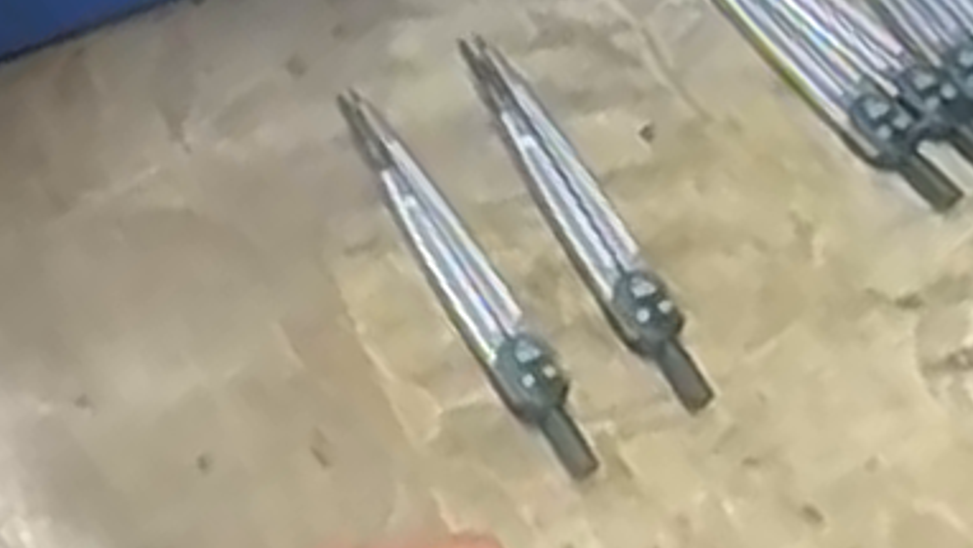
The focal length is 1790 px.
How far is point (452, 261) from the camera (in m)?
0.429
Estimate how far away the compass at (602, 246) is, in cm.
44.7
